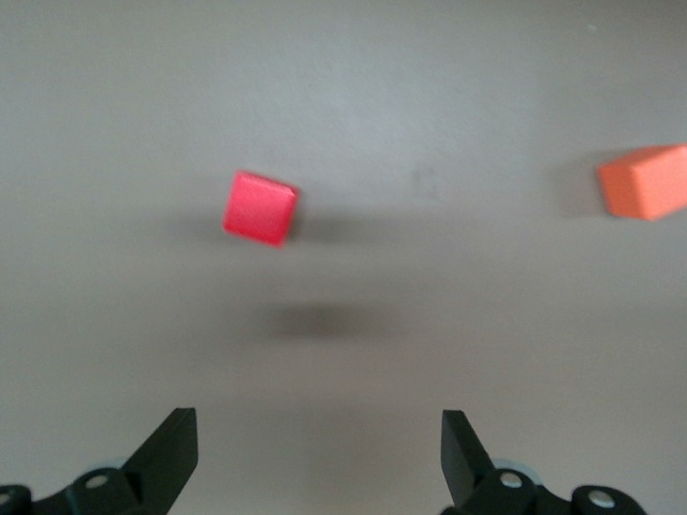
Is the camera closer to the spot at (252, 178) than to the spot at (579, 412)? True or false? Answer: true
Checking: how far is the spot at (117, 470) from the spot at (579, 412), in inches? Leave out the unit. Answer: 18.3
From the camera's point of view, is the spot at (638, 177) or the spot at (566, 219) farther away? Answer: spot at (566, 219)
